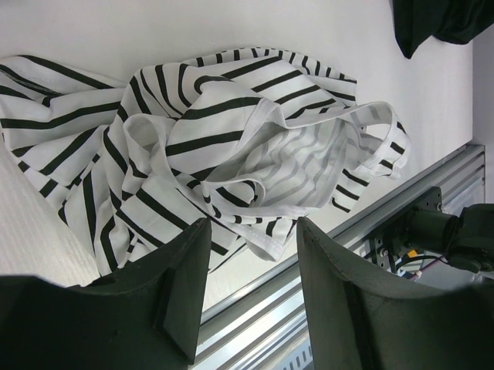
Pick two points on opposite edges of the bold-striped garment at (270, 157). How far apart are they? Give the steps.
Physical size ≈ 30.2 cm
Endpoints: (18, 166), (407, 153)
Apparent size = √((407 − 18)² + (166 − 153)²) = 389 px
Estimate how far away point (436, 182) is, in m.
0.535
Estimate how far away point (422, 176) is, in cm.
51.3
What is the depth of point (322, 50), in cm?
33.9
